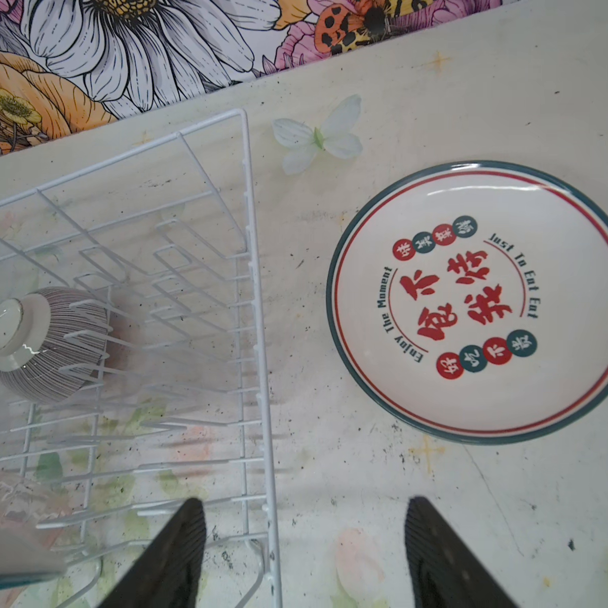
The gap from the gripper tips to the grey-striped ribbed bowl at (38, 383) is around thirty-one centimetres.
